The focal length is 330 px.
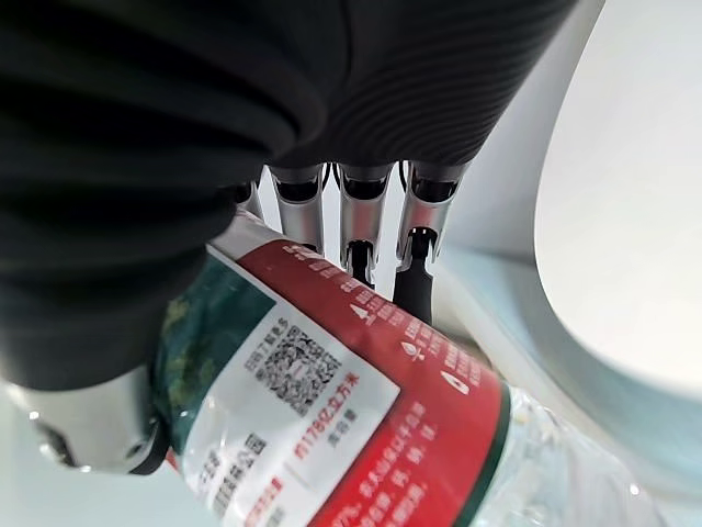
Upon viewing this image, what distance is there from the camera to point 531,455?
0.072 m

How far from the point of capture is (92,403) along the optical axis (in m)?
0.067

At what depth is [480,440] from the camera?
0.229 feet

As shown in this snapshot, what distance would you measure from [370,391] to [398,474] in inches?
0.64

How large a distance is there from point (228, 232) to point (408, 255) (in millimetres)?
74

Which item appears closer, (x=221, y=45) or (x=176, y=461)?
(x=221, y=45)

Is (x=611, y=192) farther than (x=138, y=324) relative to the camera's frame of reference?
Yes

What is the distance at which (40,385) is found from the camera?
61mm

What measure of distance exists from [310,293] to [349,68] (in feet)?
0.156

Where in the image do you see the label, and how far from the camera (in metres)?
(329, 407), 0.068 metres

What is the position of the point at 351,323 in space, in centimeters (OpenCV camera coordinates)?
(0.2, 1.1, 7.8)

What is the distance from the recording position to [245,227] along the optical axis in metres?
0.090

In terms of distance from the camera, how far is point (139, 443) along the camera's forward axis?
74mm

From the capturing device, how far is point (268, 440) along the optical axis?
2.62 inches

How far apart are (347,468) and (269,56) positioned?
7.0 centimetres

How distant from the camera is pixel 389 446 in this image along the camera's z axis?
0.067m

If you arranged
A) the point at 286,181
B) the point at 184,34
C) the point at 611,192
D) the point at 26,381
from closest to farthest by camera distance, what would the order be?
the point at 184,34, the point at 26,381, the point at 286,181, the point at 611,192

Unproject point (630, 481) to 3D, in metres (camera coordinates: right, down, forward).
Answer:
(0.069, 0.048, 0.078)
